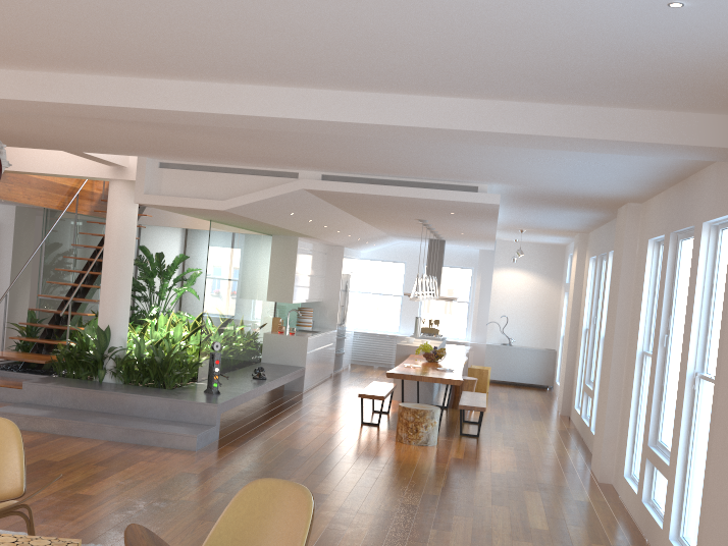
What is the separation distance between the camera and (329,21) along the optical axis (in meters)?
3.76

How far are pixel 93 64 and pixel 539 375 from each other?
13.1 m

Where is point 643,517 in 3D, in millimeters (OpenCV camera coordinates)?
(2164, 1896, 6935)

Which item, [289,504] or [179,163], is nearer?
[289,504]

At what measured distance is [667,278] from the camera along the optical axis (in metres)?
7.09

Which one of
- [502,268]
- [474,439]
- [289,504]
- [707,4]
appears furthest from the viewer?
[502,268]

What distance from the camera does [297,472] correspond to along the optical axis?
7.89 meters

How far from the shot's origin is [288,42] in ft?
13.6

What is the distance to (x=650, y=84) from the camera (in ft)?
14.2

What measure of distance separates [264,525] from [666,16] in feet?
9.24

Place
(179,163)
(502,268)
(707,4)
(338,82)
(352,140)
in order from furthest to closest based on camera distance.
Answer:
(502,268) → (179,163) → (352,140) → (338,82) → (707,4)

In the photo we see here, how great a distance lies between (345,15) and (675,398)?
428cm

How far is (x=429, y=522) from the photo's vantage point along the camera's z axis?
262 inches

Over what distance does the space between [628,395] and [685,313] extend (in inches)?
86.2

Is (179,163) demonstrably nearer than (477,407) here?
Yes

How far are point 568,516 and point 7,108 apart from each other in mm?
5132

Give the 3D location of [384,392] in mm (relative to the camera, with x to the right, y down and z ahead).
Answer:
(255, 1464, 10994)

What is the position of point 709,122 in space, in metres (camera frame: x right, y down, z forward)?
(1.83, -0.80, 4.86)

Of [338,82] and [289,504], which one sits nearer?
[289,504]

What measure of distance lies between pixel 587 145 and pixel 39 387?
642 cm

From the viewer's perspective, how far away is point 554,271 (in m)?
17.3

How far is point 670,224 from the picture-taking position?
7133 mm

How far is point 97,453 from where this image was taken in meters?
7.88
